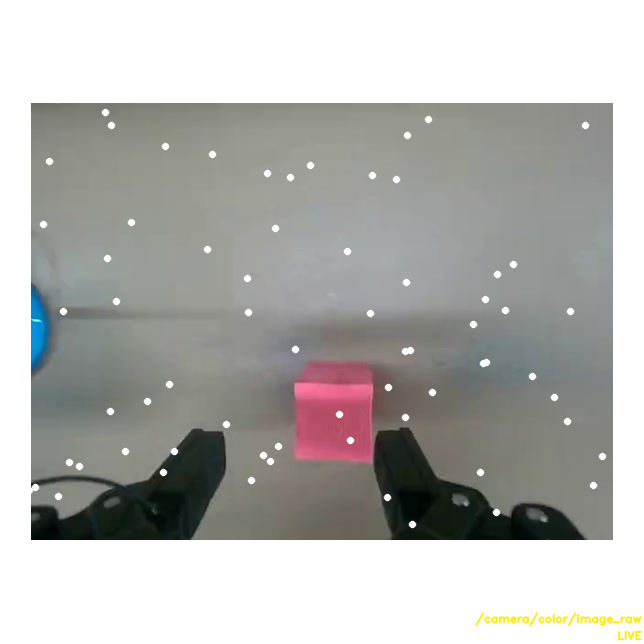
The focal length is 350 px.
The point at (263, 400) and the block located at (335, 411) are 15.7 centimetres apart.
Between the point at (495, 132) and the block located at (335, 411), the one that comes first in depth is the block located at (335, 411).
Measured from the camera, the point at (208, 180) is 38.6 centimetres away.
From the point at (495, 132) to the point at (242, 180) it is 26.8 centimetres.
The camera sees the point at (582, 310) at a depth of 36.2 centimetres.
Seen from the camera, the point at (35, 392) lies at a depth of 42.2 centimetres.
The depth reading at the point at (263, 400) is 39.9 centimetres.
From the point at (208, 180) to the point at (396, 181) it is 20.4 centimetres.
